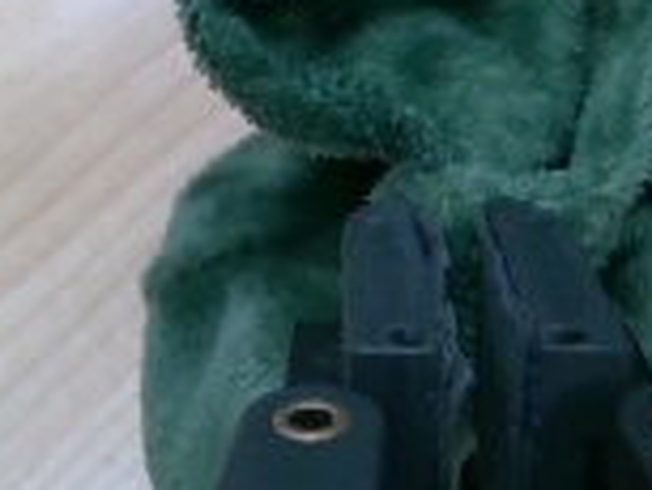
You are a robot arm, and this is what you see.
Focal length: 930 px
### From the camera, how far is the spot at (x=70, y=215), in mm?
It's 217 mm away.

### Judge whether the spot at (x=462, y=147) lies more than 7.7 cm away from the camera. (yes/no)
yes

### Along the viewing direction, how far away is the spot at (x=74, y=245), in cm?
Maybe 21.4 cm.

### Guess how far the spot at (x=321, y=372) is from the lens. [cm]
It's 8.7 cm away.

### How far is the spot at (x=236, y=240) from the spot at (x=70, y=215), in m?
0.089 m or so.

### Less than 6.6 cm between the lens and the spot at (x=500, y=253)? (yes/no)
no

